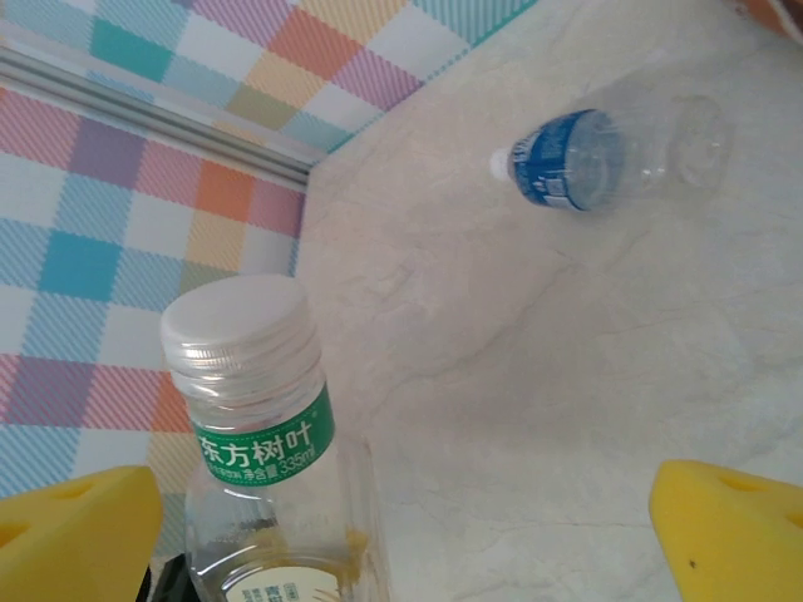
Laterally, the green-labelled bottle at pixel <251, 439> lies away from the gripper tips by 0.040 meters left.
To center on the blue-labelled bottle at pixel <590, 157>, the arm must translate right.
The fingertips would come level with the blue-labelled bottle at pixel <590, 157> after a forward move of 0.268 meters.
The forward distance from the fingertips along the gripper's axis to the green-labelled bottle at pixel <251, 439> is 0.034 meters.
